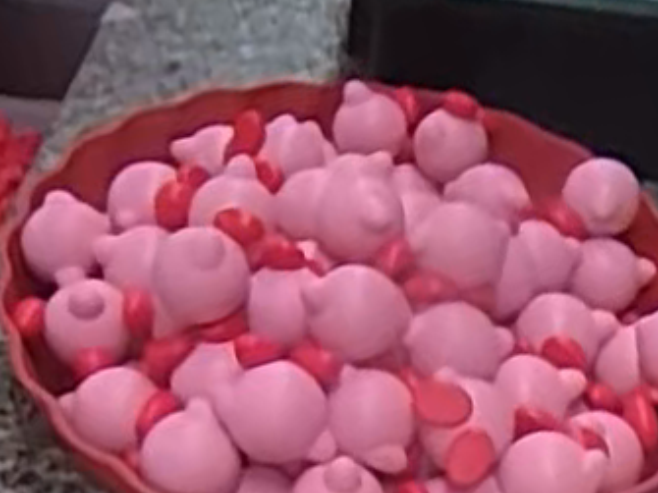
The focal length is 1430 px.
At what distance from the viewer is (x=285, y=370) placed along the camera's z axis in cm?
41.0

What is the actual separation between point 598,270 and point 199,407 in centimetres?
16.9

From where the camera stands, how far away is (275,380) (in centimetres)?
41.0

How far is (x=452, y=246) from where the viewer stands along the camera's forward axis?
0.452 meters

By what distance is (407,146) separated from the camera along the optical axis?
559mm

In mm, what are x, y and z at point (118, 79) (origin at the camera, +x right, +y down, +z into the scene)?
(-93, -74, 643)

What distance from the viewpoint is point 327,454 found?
411 mm

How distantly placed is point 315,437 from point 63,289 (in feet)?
0.329

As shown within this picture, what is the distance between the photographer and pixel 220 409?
41.3 centimetres

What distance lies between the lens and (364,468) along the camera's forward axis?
416mm

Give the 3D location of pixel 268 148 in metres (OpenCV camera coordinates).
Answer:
(-0.022, -0.036, 0.521)

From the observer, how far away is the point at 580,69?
58.0 cm

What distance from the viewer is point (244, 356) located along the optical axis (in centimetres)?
41.6

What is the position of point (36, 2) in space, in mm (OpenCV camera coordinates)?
(-201, -168, 997)
